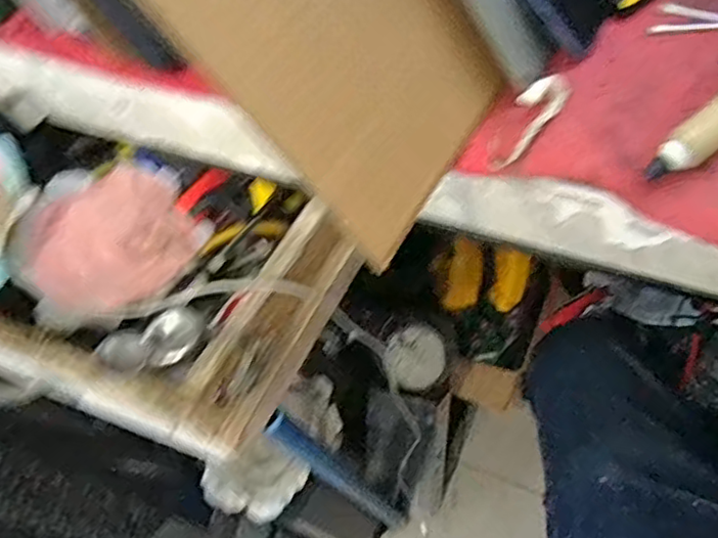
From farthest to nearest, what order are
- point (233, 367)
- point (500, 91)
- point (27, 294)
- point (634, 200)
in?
point (27, 294) > point (233, 367) > point (500, 91) > point (634, 200)

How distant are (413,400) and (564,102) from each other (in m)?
0.632

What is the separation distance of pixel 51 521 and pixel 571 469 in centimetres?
59.5

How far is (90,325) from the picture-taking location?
577 mm

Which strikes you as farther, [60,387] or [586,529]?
[60,387]

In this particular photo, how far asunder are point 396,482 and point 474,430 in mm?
165

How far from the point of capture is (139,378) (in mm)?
474

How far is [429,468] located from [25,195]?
64.7cm

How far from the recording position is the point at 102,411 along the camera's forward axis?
0.582m

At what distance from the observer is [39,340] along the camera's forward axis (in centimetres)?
56.6

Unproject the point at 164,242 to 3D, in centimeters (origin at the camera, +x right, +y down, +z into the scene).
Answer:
(-16.5, -2.4, 61.1)

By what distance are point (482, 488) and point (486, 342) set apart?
10.12 inches

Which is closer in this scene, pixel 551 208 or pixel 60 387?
pixel 551 208

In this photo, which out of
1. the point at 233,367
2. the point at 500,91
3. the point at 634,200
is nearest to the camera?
the point at 634,200

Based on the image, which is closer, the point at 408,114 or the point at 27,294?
the point at 408,114

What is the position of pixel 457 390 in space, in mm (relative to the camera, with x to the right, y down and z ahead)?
(153, 182, 961)

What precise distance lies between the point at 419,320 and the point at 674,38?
0.587m

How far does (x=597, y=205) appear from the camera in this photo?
381 millimetres

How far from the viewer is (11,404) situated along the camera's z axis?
57.5cm

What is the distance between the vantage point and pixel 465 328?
3.150 feet

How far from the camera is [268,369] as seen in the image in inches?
20.12

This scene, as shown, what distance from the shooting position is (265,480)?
28.48 inches

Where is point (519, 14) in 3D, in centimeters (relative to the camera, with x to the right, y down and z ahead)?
(10.4, -16.4, 39.6)
